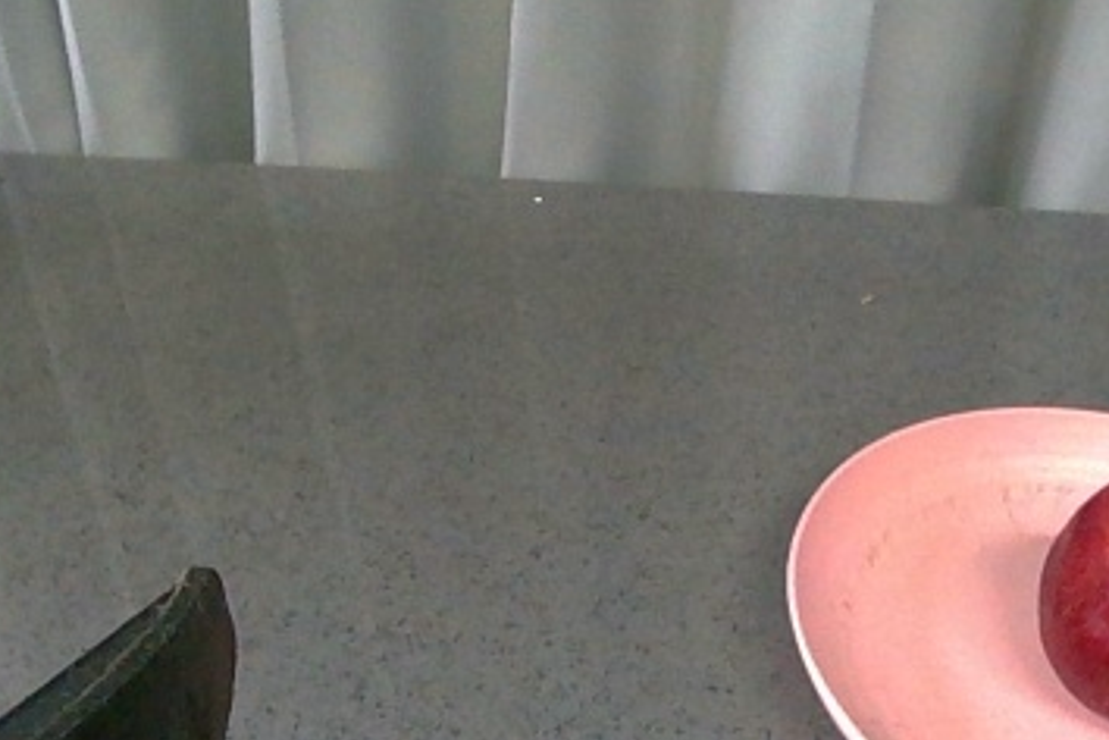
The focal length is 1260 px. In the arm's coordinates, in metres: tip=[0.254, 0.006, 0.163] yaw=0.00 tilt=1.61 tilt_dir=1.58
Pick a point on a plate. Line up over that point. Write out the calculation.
Plate: pixel (928, 531)
Where the gripper would land: below the image
Offset right in the image ≈ 0.116 m
Offset up in the image ≈ 0.303 m
Image right, in the arm's axes = (cos(yaw), sin(yaw)) = (cos(0.00), sin(0.00)) = (1.000, 0.000)
Image up, in the arm's axes = (-sin(yaw), cos(yaw)) = (0.000, 1.000)
Move = offset right × image right + offset up × image up = 0.116 × (1.000, 0.000) + 0.303 × (0.000, 1.000) = (0.116, 0.303) m
New position = tip + move = (0.254, 0.006) + (0.116, 0.303) = (0.370, 0.309) m
Length of the move = √(0.116² + 0.303²) = 0.324 m
Lined up to begin with (within 0.02 m)? 0.324 ≥ 0.02, so no
